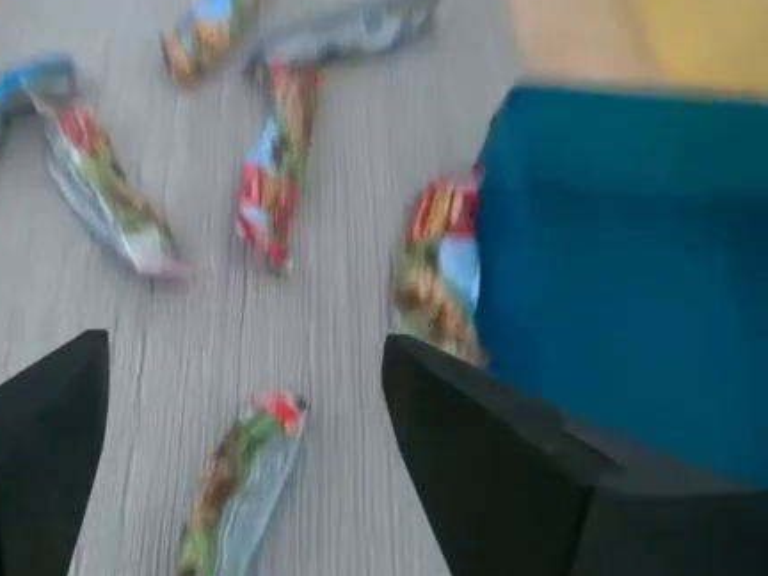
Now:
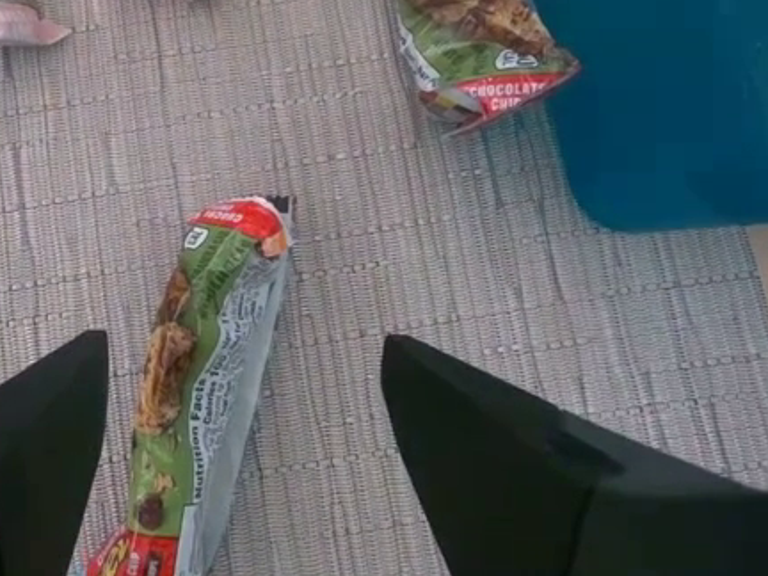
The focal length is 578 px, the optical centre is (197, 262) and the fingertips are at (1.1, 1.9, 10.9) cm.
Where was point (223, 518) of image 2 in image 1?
out of view
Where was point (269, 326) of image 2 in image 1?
[280, 481]
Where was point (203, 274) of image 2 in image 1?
[246, 436]
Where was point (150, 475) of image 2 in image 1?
[190, 554]
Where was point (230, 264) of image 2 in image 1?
[263, 433]
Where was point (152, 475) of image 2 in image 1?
[191, 554]
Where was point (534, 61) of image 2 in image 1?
[464, 353]
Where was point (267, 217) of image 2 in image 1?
[290, 408]
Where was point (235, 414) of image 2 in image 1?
[247, 534]
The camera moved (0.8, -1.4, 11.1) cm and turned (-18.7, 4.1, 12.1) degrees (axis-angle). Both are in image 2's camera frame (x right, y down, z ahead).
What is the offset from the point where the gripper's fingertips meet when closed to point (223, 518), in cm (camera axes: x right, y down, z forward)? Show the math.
Match in image 1: out of view, so can't triangulate
Depth ≈ 15.5 cm
Right of the camera = (x - centre x) · depth / focal length = (223 - 197) · 15.5 / 578 = 0.7 cm
Down from the camera = (y - centre y) · depth / focal length = (518 - 262) · 15.5 / 578 = 6.9 cm
From the fingertips = (right, down, depth) - fingertips = (0.7, 6.9, 15.5) - (1.1, 1.9, 10.9) = (-0.4, 5.0, 4.6) cm
Between the fingers? no
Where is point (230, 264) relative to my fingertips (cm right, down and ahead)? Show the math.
Match in image 1: (263, 433)
Lens distortion: small, but the shift is too small to rely on once the turn is undone
Depth ≈ 14.7 cm
Right of the camera = (x - centre x) · depth / focal length = (230 - 197) · 14.7 / 578 = 0.8 cm
Down from the camera = (y - centre y) · depth / focal length = (264 - 262) · 14.7 / 578 = 0.1 cm
From the fingertips = (right, down, depth) - fingertips = (0.8, 0.1, 14.7) - (1.1, 1.9, 10.9) = (-0.3, -1.8, 3.8) cm
Between the fingers? no
